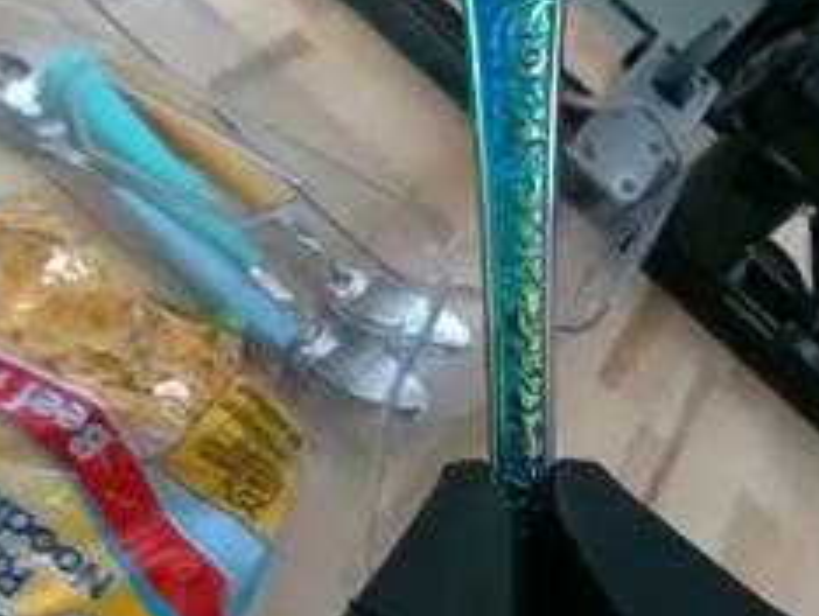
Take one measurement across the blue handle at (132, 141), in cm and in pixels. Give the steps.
Actual span ≈ 11.7 cm
Edges: (54, 57), (249, 268)
Span in pixels = √((249 - 54)² + (268 - 57)²) = 287 px
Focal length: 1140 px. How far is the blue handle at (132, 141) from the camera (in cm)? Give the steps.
Depth = focal length · actual span / span in pixels = 1140 · 11.7 / 287 = 46.5 cm
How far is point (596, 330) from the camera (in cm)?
55.0
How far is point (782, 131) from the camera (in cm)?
52.6
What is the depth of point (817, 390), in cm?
59.3
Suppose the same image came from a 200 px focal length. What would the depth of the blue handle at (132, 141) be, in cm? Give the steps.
Depth = focal length · actual span / span in pixels = 200 · 11.7 / 287 = 8.2 cm
